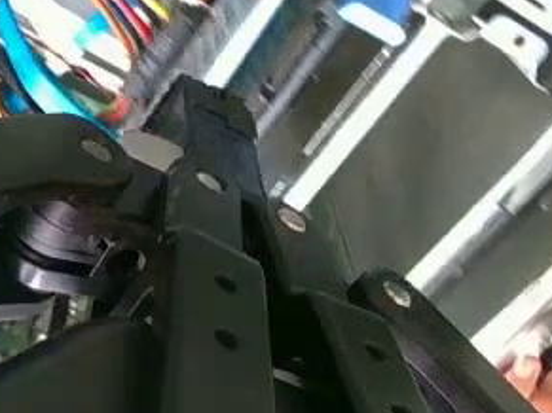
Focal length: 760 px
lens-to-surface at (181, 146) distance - 0.133 m.
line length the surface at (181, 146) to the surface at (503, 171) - 0.119 m.
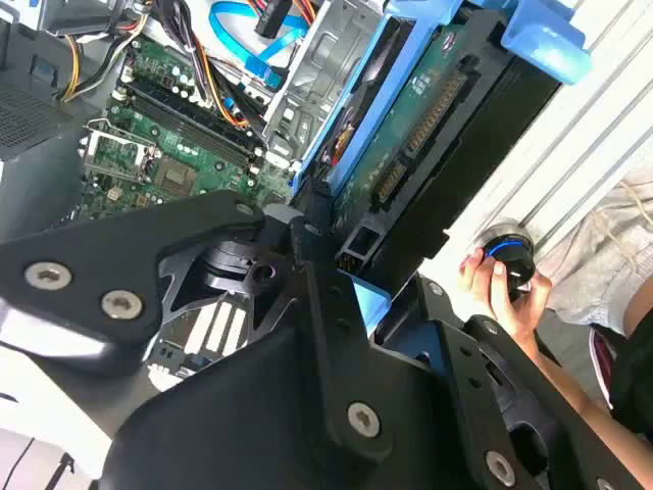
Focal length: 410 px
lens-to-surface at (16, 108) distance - 0.357 m.
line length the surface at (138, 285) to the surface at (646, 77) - 0.523 m.
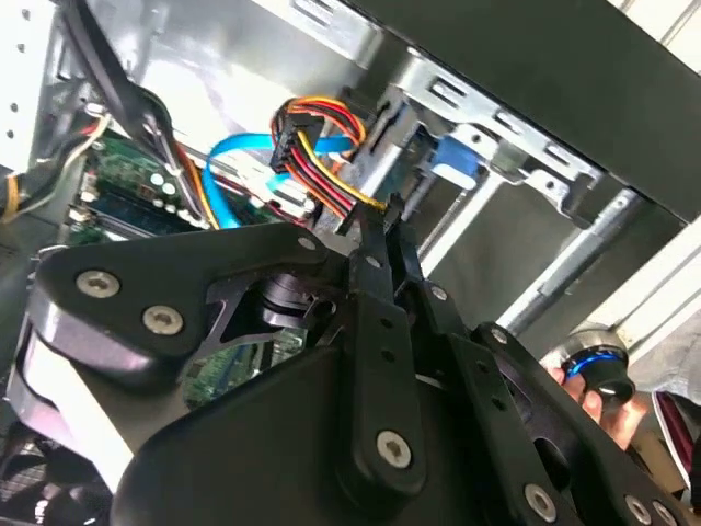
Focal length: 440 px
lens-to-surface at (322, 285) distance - 0.108 m.
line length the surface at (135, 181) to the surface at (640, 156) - 0.300 m.
